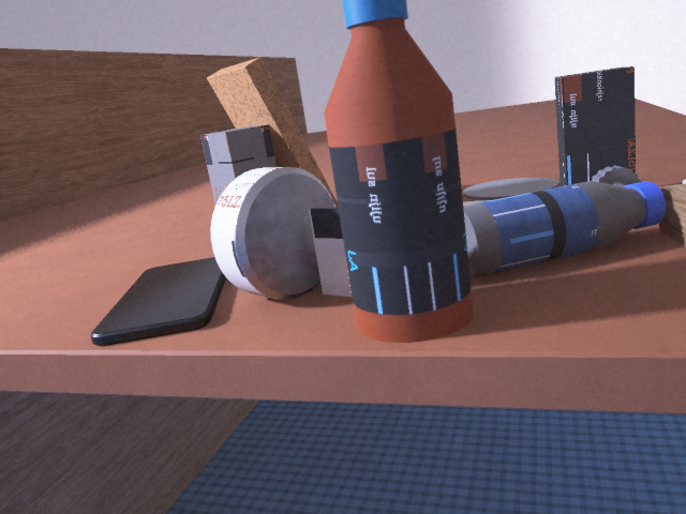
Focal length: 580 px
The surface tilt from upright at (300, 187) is 0°.
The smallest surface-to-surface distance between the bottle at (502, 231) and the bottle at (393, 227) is 24mm.
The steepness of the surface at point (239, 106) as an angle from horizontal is 68°.
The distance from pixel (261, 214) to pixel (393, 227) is 105mm.
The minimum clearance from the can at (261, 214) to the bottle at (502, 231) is 73mm.
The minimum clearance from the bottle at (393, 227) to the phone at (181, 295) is 95mm.
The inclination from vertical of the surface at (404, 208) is 0°.
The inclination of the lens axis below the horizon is 15°.
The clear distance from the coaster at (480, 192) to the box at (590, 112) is 47mm.
